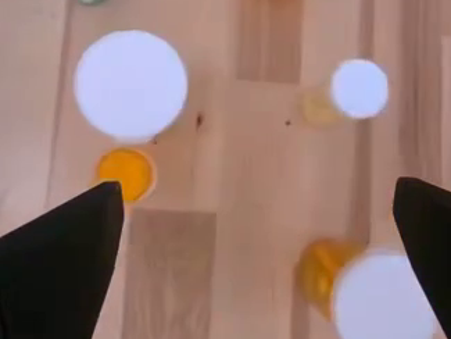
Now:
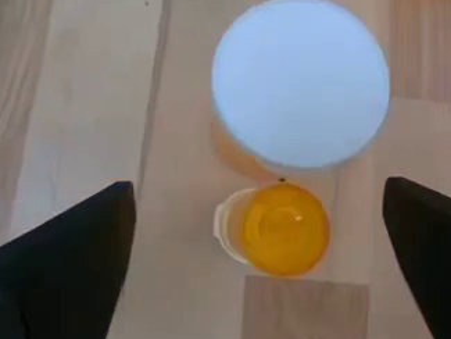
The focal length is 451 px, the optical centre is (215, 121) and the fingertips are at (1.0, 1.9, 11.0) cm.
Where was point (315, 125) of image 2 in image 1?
[139, 114]
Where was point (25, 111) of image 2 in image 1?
out of view
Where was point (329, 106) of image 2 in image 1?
[148, 101]
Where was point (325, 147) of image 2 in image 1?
[145, 127]
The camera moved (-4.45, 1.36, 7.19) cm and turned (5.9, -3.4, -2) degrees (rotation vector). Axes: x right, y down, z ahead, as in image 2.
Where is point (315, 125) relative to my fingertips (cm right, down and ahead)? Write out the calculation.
Same point in image 1: (139, 114)
Lens distortion: small
With the camera's turn undone = (139, 114) rotated by (-5.9, 3.4, 2) degrees = (166, 158)
Parallax in x = 166 - 315 = -149 px
Pixels from centre = 166 - 215 = -49 px
Depth = (focal length * move right - pixels from centre * move ahead) / parallax = (451 * (-4.45) - (-49) * 7.19) / (-149) = (-2006.95 - (-352.31)) / (-149) = -1654.64 / (-149) = 11.1 cm
Right of the camera = (x - centre x) * depth / focal length = (315 - 215) * 11.1 / 451 = 2.5 cm
Down from the camera = (y - centre y) * depth / focal length = (125 - 121) * 11.1 / 451 = 0.1 cm
From the fingertips = (right, down, depth) - fingertips = (2.5, 0.1, 11.1) - (1.0, 1.9, 11.0) = (1.5, -1.8, 0.1) cm
Between the fingers? maybe
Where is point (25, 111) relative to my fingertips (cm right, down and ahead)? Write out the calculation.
Same point in image 1: out of view, so can't triangulate
Estimated depth ~ 17.5 cm
Right of the camera = (x - centre x) * depth / focal length = (25 - 215) * 17.5 / 451 = -7.4 cm
Down from the camera = (y - centre y) * depth / focal length = (111 - 121) * 17.5 / 451 = -0.4 cm
From the fingertips = (right, down, depth) - fingertips = (-7.4, -0.4, 17.5) - (1.0, 1.9, 11.0) = (-8.4, -2.3, 6.5) cm
Between the fingers? no
